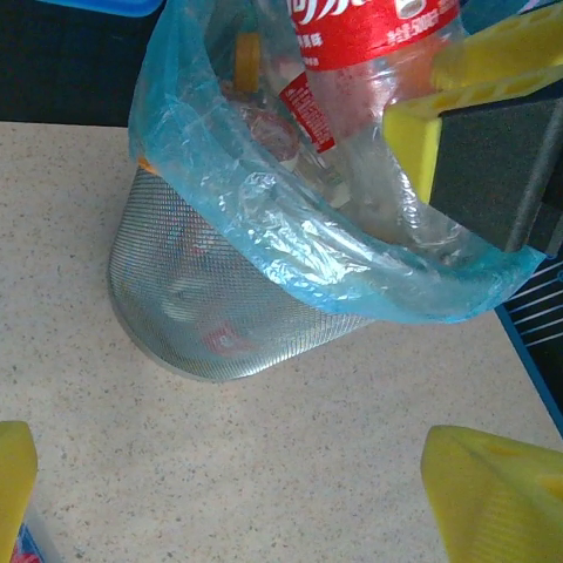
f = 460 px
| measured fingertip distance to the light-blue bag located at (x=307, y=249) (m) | 0.12 |
